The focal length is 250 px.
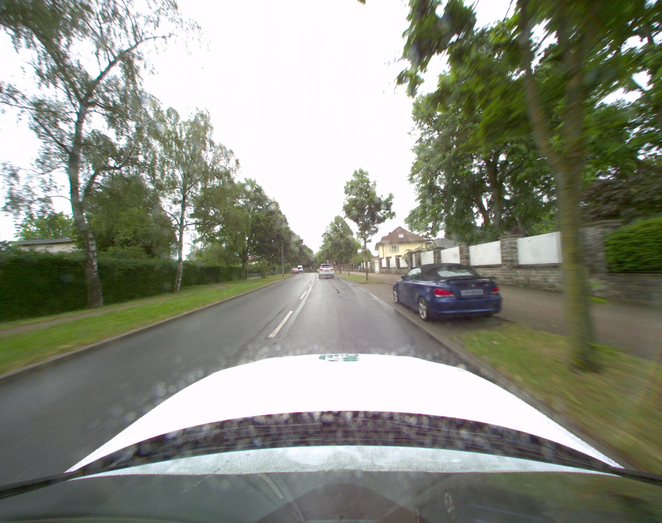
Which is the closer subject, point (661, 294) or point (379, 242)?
point (661, 294)

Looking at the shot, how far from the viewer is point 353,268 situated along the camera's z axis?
59.6 metres

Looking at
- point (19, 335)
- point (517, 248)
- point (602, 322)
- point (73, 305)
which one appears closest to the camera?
point (602, 322)

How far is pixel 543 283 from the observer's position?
8789 mm

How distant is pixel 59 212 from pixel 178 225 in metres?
8.22

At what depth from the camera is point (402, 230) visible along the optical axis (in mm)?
61974

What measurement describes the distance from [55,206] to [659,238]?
19.5 meters

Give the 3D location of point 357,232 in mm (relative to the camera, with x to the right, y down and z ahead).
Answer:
(1941, -2363, 21567)

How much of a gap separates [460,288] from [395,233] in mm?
57698

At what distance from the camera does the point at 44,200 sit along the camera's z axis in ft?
32.6

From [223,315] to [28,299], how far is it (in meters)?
10.3

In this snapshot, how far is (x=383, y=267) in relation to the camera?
108 feet

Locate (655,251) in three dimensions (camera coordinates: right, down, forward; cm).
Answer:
(737, -20, 571)

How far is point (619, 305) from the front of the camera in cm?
620

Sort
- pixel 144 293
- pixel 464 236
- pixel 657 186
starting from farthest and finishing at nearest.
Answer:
pixel 464 236
pixel 144 293
pixel 657 186

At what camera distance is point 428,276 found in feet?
20.5

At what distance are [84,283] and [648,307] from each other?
21.7 metres

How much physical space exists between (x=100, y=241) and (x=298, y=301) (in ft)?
78.0

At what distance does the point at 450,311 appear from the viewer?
5502 millimetres

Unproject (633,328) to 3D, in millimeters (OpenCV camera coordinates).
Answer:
(5318, 1205, 4430)

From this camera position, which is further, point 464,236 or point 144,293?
point 464,236

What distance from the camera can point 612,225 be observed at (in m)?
8.02

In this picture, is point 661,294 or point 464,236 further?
point 464,236
